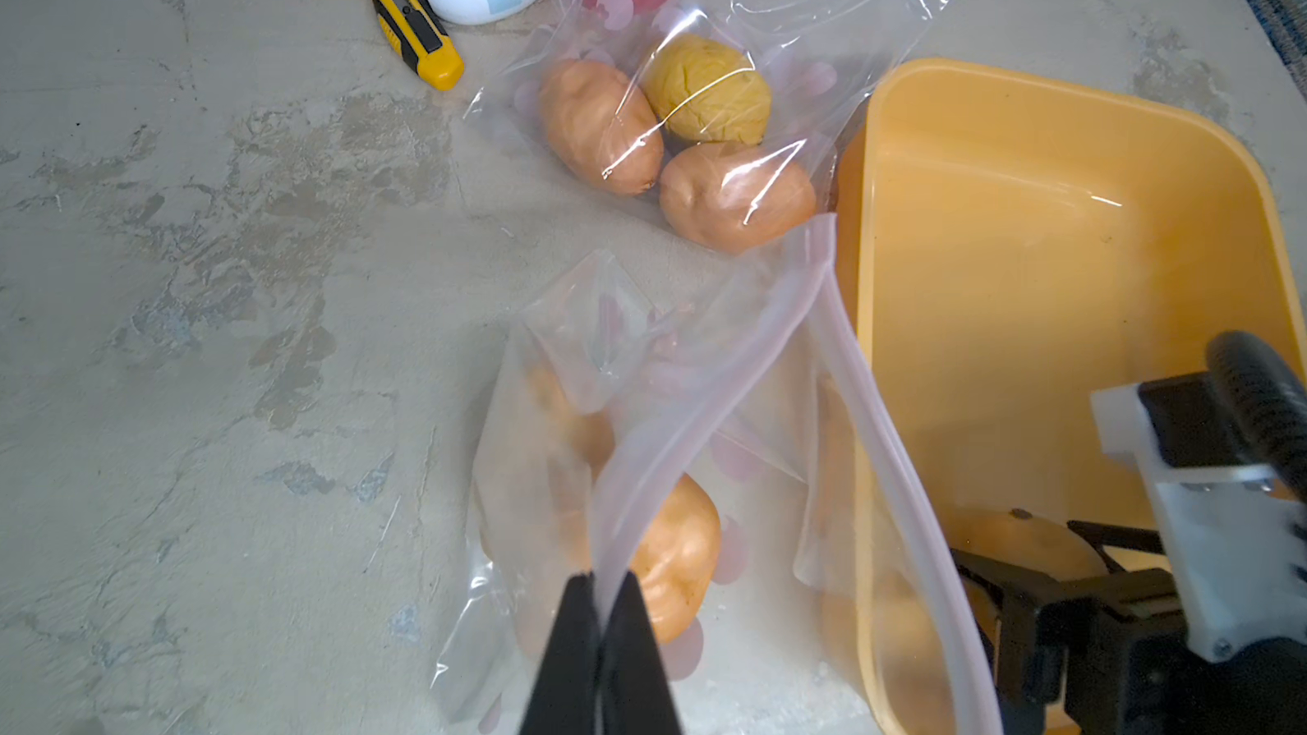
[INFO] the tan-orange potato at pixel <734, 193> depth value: 31.0 centimeters
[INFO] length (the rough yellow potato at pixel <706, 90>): 7.9 centimeters
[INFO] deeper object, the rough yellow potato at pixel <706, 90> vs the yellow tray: The yellow tray
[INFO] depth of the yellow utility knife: 37.5 centimeters
